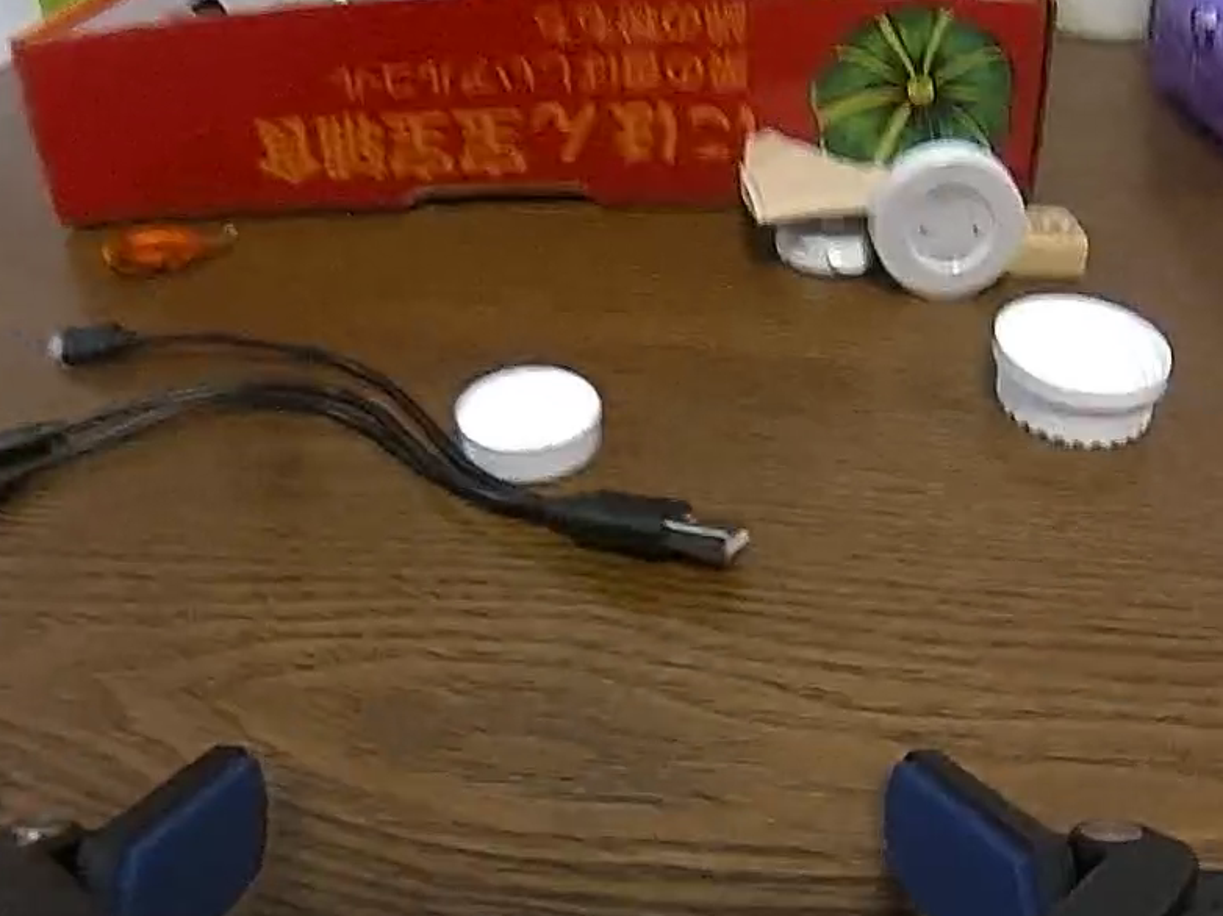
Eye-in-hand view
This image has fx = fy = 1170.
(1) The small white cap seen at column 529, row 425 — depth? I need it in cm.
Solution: 24.2
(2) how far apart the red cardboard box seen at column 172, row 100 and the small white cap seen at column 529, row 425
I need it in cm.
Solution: 19.1
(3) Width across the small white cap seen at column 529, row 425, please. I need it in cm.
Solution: 3.1
